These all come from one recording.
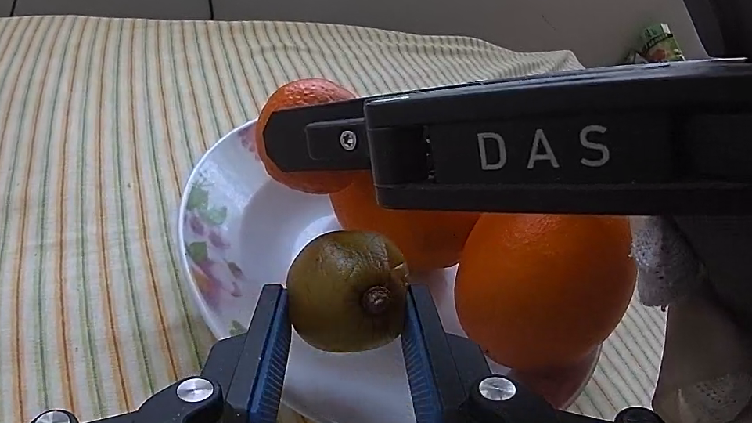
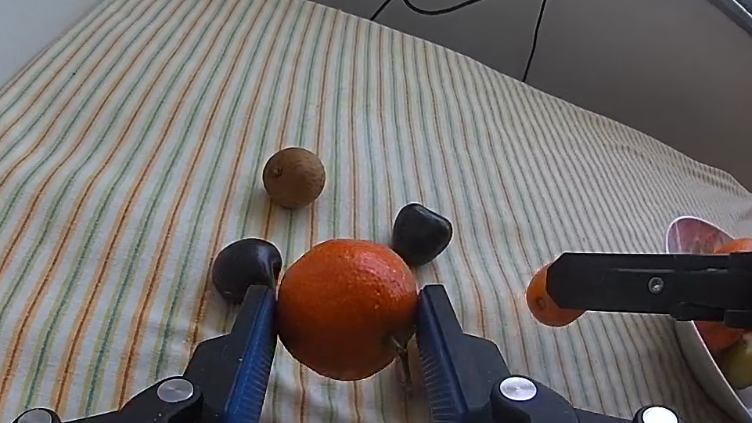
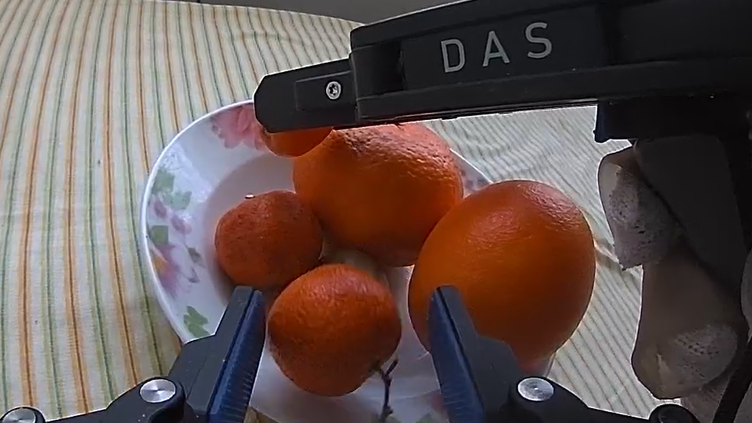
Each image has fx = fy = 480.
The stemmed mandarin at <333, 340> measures 4 centimetres across.
